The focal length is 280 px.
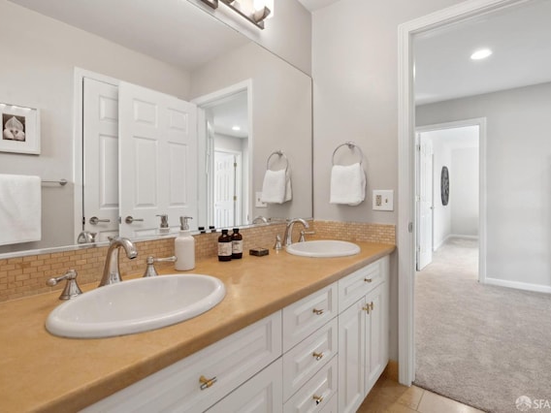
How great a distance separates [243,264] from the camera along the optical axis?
1245 millimetres

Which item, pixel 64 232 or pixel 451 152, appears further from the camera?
pixel 451 152

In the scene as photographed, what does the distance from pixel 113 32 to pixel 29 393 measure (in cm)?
112

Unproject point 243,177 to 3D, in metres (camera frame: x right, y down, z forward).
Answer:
(-0.19, -0.16, 1.61)

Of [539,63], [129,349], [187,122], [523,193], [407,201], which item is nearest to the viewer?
[129,349]

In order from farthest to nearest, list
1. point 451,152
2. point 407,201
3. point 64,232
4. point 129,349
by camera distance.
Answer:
point 451,152, point 407,201, point 64,232, point 129,349

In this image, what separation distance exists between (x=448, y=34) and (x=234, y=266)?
8.41 ft

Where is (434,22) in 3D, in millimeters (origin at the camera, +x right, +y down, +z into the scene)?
(867, -1006, 1563)

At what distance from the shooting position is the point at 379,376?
5.48 ft

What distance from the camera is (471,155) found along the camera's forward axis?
697 cm

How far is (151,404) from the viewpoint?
543mm

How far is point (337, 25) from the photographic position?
193cm

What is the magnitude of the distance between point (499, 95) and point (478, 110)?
0.24 m

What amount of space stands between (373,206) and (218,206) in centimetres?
97

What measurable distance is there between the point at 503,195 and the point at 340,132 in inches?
109

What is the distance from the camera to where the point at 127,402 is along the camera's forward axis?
51 centimetres

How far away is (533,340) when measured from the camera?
2172 mm

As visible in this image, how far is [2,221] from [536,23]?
11.1 ft

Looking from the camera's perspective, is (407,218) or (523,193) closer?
(407,218)

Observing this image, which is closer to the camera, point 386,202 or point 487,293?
point 386,202

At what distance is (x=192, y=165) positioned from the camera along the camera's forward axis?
1292 mm

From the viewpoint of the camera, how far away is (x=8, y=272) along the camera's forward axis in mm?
787

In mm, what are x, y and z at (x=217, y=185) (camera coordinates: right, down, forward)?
(-294, -106, 1432)
